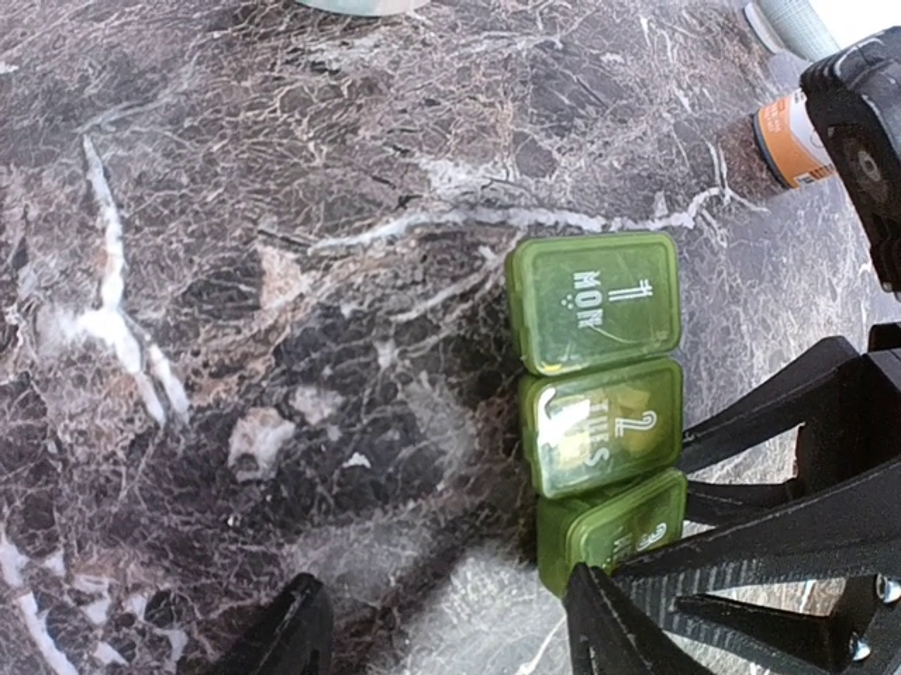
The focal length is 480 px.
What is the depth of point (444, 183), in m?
0.125
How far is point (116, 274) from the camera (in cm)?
8.8
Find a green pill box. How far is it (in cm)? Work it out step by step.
Location: (593, 298)
Opposite edges: (589, 237), (598, 366)
Apparent size = sqrt((598 - 589)^2 + (366 - 237)^2) = 129 px
Actual size ≈ 2.7 cm
Depth = focal length * actual size / apparent size = 480 * 2.7 / 129 = 10.0 cm
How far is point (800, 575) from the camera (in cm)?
6.7
